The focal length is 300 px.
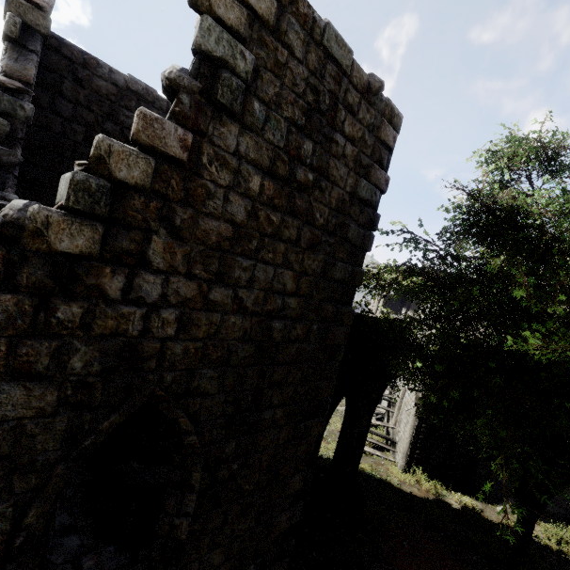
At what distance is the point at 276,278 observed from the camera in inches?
191

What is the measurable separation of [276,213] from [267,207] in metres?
0.19

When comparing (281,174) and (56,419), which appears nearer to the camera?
(56,419)

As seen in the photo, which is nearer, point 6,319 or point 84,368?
point 6,319

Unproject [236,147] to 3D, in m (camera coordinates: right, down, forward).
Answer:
(-0.63, -1.79, 3.92)

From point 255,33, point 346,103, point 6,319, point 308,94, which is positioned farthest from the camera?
point 346,103

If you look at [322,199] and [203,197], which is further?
[322,199]

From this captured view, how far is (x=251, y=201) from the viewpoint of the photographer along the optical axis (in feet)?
13.9

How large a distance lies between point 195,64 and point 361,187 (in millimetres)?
3498

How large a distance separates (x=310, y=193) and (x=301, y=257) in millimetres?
1070

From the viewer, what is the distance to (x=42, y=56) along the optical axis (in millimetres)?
6527

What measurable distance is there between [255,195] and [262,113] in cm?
108

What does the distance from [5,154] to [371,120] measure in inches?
238

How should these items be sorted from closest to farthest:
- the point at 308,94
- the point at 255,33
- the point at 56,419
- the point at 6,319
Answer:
the point at 6,319 → the point at 56,419 → the point at 255,33 → the point at 308,94

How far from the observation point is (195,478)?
4538mm

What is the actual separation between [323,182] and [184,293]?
2.97 m

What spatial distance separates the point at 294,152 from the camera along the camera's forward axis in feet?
15.0

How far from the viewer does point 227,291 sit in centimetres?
428

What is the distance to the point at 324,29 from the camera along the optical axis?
14.6ft

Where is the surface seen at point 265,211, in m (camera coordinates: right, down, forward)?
(-0.28, -1.09, 4.44)

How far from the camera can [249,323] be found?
15.4ft

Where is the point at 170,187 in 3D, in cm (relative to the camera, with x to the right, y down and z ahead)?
(-131, -112, 347)

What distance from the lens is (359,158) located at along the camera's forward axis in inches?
223
